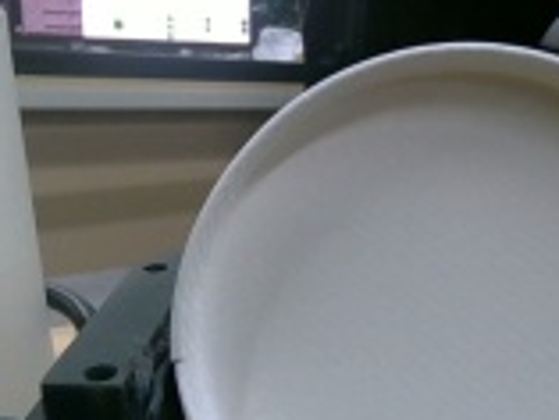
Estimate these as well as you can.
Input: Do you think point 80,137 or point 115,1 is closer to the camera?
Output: Point 80,137
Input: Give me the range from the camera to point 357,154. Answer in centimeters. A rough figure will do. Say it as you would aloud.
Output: Nine centimetres
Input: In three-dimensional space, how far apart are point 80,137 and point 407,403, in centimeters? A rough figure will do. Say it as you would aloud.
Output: One hundred sixty centimetres
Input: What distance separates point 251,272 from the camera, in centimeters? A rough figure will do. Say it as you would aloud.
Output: Nine centimetres
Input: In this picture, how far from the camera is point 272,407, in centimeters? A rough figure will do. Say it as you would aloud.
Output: Eight centimetres
